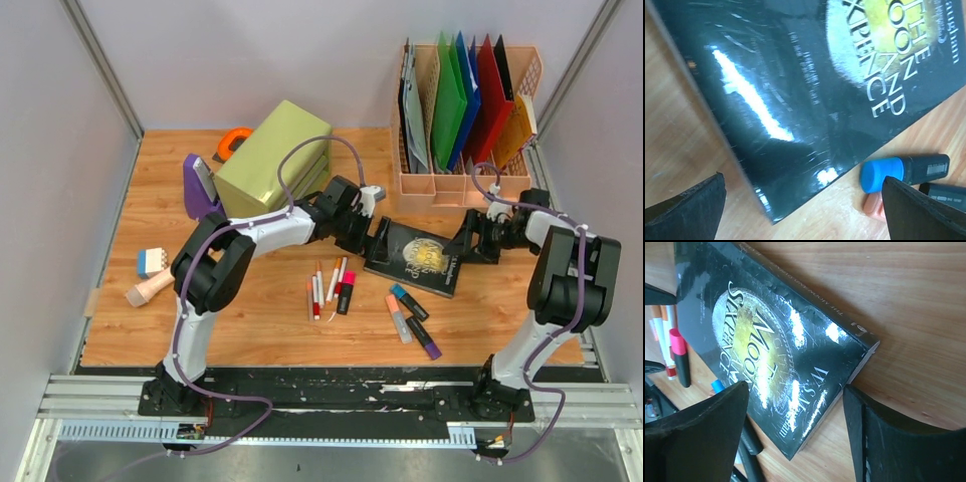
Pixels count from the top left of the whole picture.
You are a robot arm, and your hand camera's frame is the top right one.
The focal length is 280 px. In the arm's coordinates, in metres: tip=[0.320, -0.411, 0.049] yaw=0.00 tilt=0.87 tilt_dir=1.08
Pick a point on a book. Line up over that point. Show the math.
Book: at (798, 76)
Going straight down, the gripper lands at: (790, 175)
Offset right in the image ~ 0.004 m
Offset up in the image ~ 0.057 m
Image right, in the arm's axes = (cos(yaw), sin(yaw)) = (cos(0.00), sin(0.00)) = (1.000, 0.000)
Image up, in the arm's axes = (-sin(yaw), cos(yaw)) = (0.000, 1.000)
Move = offset right * image right + offset up * image up = 0.004 * (1.000, 0.000) + 0.057 * (0.000, 1.000) = (0.004, 0.057) m
Goal = tip + move = (0.320, -0.411) + (0.004, 0.057) = (0.324, -0.354) m
Length of the move = sqrt(0.004**2 + 0.057**2) = 0.057 m
Lined up already (within 0.02 m)? 0.057 >= 0.02, so no
